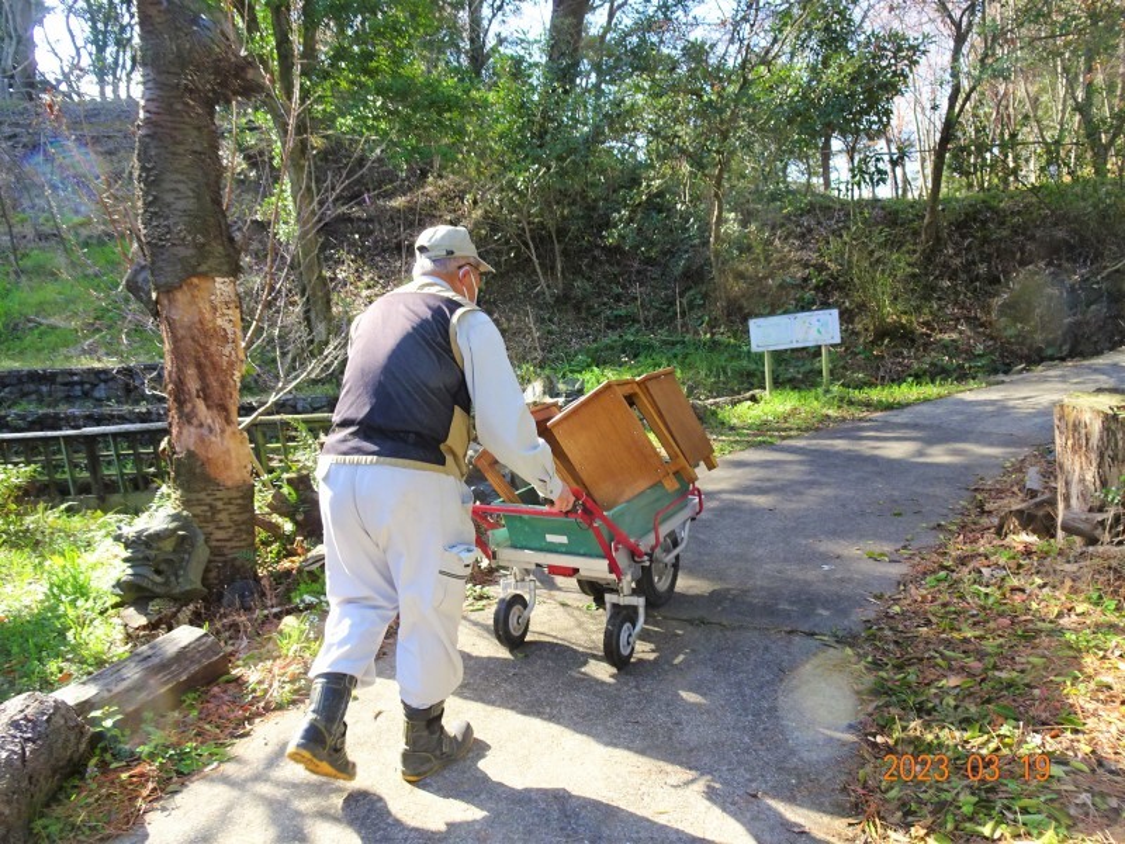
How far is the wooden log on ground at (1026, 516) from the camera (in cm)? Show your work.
Edges: (997, 521), (1057, 521)
Actual span ≈ 37.9 cm
Span in pixels = 1057 - 997 = 60 px
Focal length ≈ 770 px
Depth = focal length * actual span / span in pixels = 770 * 37.9 / 60 = 486.4 cm
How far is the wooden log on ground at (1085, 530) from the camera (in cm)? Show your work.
Edges: (1062, 516), (1105, 533)
Actual span ≈ 26.4 cm
Span in pixels = sqrt((1105 - 1062)^2 + (533 - 516)^2) = 46 px
Depth = focal length * actual span / span in pixels = 770 * 26.4 / 46 = 441.9 cm
